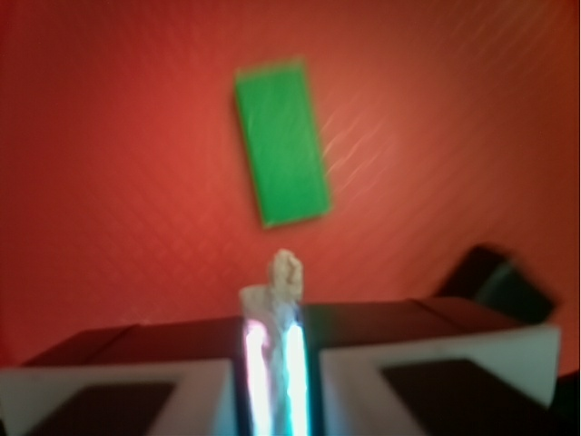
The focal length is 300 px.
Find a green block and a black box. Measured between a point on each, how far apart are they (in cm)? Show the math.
Green block: at (280, 144), depth ≈ 12.7 cm
Black box: at (498, 284), depth ≈ 12.2 cm
Difference across the image ≈ 11.1 cm
Depth difference = 12.7 − 12.2 = 0.5 cm
Distance = √(difference across the image² + depth difference²) = √(11.1² + 0.5²) = 11.1 cm
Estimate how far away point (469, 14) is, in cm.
13.9
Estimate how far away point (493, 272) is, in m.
0.123
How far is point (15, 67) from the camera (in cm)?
13.4
